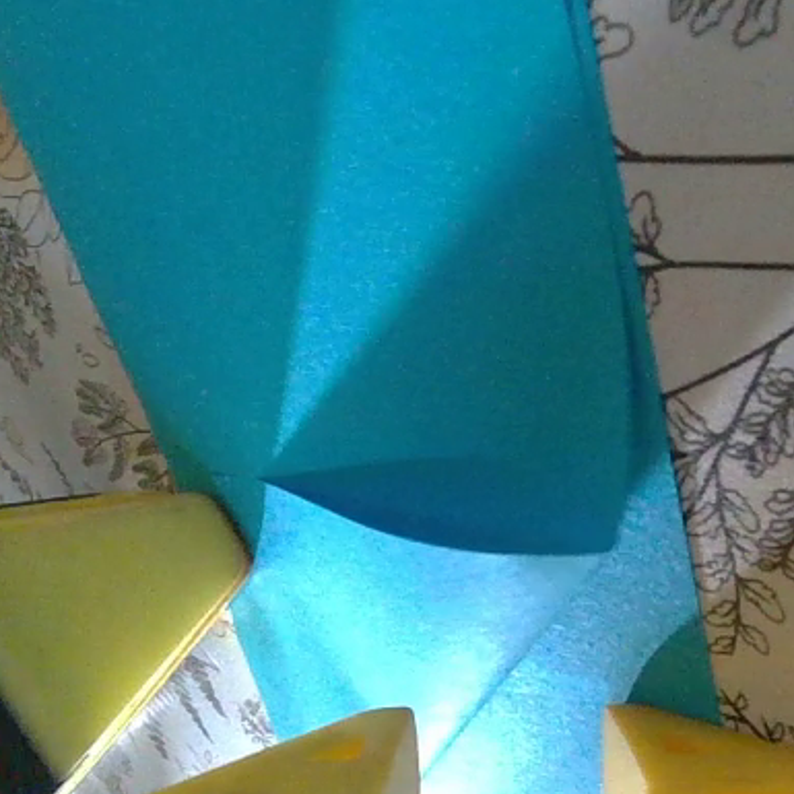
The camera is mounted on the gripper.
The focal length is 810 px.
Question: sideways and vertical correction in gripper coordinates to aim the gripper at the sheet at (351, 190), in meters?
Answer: left by 0.017 meters, then up by 0.060 meters

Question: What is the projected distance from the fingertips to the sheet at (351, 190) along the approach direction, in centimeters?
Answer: about 1.7 centimeters

